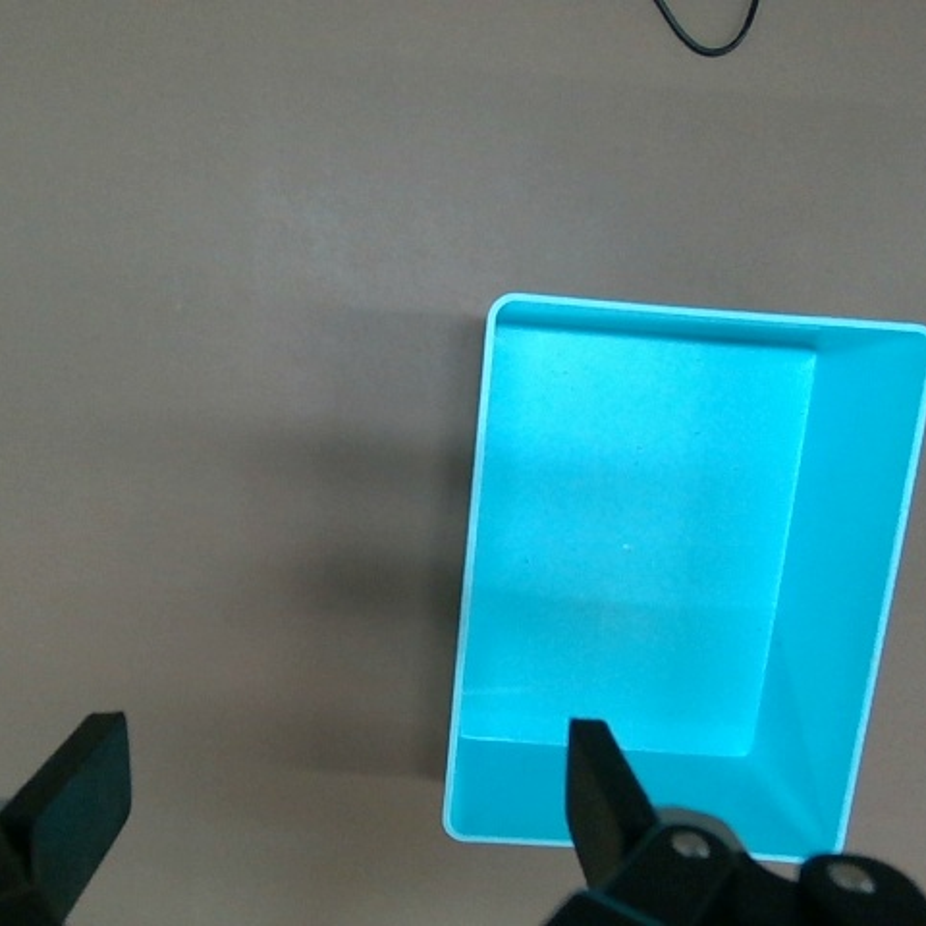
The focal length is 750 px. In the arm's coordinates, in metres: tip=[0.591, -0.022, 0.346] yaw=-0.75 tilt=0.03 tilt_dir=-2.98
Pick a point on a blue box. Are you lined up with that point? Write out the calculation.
Blue box: pixel (693, 477)
Spot straight below the gripper: (391, 484)
Offset right in the picture: about 0.205 m
Offset up in the picture: about 0.002 m
Picture right, in the arm's axes = (cos(yaw), sin(yaw)) = (cos(-0.75), sin(-0.75)) = (0.732, -0.682)
Picture up, in the arm's axes = (-sin(yaw), cos(yaw)) = (0.682, 0.732)
Move = offset right * picture right + offset up * picture up = 0.205 * (0.732, -0.682) + 0.002 * (0.682, 0.732) = (0.151, -0.138) m
New position = tip + move = (0.591, -0.022) + (0.151, -0.138) = (0.742, -0.160) m
Length of the move = sqrt(0.151^2 + (-0.138)^2) = 0.205 m
Lined up (within 0.02 m)? 0.205 >= 0.02, so no
